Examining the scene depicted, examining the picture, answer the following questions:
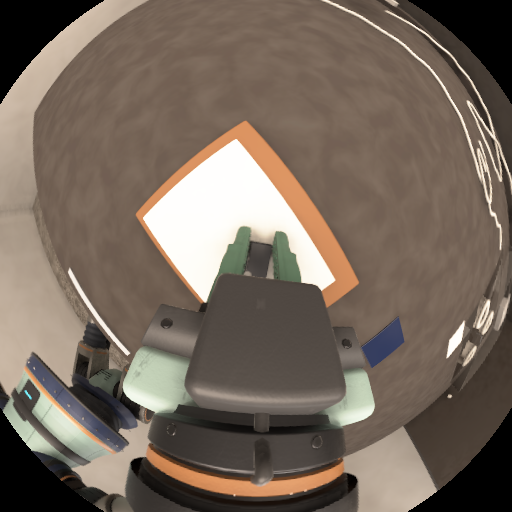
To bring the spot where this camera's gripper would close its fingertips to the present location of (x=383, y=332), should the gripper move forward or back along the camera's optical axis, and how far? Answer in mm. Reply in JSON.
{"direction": "forward", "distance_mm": 34}

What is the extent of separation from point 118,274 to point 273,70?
328 millimetres

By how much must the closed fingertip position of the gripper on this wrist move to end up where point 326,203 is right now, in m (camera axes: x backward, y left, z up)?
(-0.002, -0.067, 0.036)

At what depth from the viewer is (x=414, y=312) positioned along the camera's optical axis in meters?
0.199

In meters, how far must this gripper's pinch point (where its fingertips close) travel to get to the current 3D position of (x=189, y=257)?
0.077

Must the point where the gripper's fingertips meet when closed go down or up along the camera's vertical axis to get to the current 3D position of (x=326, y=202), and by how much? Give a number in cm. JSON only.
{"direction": "up", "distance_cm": 3.7}

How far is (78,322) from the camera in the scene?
1.010 meters

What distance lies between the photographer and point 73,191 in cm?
16.2

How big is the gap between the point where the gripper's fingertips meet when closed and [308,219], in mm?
49

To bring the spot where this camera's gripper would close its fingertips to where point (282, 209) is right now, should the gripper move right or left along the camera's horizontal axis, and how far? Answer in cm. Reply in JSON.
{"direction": "right", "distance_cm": 1.9}

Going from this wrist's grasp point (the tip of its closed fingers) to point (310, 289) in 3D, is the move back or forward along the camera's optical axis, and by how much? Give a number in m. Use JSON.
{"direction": "back", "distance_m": 0.119}

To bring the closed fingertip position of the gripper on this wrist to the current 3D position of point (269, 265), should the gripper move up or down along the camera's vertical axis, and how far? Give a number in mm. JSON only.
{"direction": "down", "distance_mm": 28}

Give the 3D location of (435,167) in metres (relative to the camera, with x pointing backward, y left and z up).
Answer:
(-0.150, -0.276, 0.136)

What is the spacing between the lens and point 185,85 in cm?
13.7

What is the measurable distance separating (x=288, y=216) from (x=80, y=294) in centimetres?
34.4

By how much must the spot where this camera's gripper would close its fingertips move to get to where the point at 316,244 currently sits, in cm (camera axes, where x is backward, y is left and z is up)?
(-0.6, -5.5, -0.7)

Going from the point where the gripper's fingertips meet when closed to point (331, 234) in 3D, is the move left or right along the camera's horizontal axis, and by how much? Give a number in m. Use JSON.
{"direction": "right", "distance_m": 0.071}

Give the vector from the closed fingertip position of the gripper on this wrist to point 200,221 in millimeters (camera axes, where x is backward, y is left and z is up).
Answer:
(0, 60, 16)

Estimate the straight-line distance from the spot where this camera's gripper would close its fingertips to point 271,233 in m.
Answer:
0.010

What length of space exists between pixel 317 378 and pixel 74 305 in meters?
2.020
